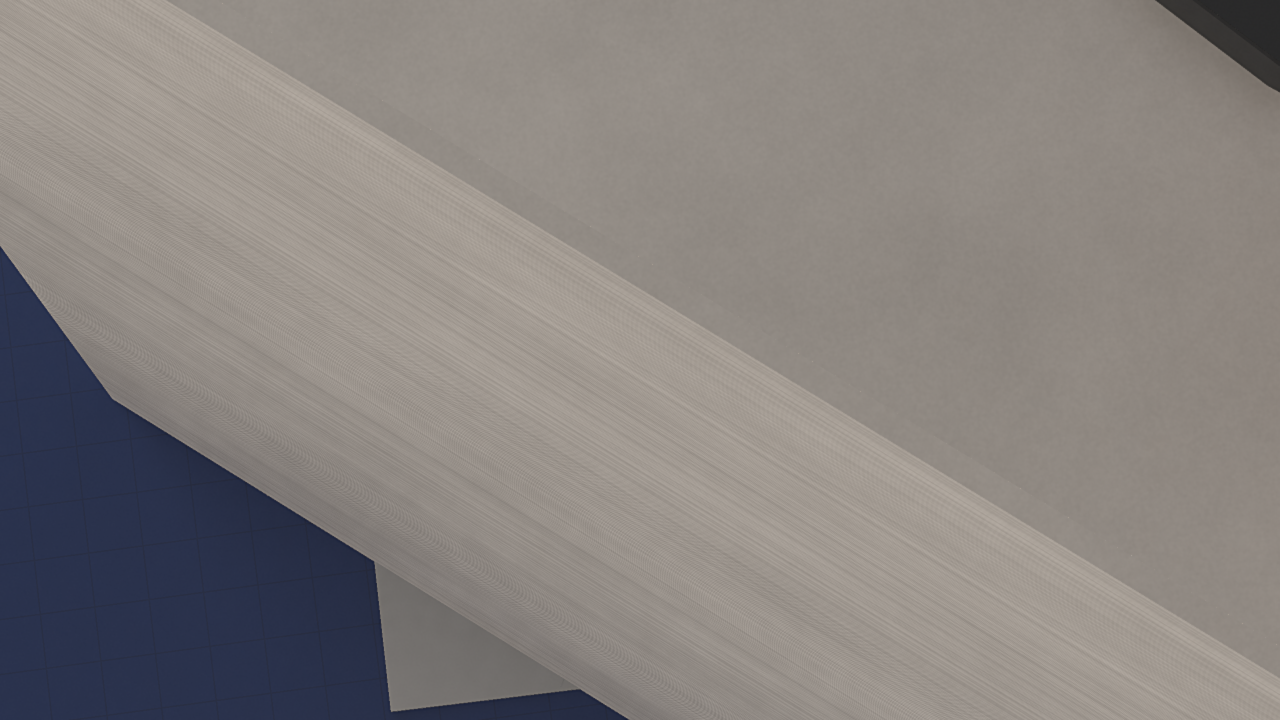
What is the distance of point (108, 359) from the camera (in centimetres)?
118.7

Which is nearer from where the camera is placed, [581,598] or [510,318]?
[510,318]

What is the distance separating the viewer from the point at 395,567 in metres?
1.266

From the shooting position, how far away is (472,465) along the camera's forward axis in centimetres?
91.9

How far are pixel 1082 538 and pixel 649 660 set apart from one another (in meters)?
0.489

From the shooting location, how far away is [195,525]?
1.292 m

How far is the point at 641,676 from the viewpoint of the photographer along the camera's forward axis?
113.5 centimetres

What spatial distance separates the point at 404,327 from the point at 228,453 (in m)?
0.464

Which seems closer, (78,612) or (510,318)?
(510,318)

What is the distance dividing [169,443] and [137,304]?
288mm

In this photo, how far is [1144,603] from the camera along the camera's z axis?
0.604 meters

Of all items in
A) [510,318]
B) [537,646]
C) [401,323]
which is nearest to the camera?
[510,318]

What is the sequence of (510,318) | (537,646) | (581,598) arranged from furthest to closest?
(537,646), (581,598), (510,318)

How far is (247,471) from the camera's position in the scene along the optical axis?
125.8 cm

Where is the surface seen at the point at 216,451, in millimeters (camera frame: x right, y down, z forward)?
(-127, 27, 1257)

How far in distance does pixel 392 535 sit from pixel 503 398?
0.388m

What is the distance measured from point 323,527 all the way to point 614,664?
0.546ft

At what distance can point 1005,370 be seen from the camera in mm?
605

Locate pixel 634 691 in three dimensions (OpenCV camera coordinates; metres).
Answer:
(-0.002, 0.094, 1.186)

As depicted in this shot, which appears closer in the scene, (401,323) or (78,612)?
(401,323)

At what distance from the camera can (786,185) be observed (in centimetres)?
61.0

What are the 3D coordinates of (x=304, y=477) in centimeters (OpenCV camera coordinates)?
(-9.4, 3.3, 117.1)

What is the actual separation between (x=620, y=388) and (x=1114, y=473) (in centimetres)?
12.3
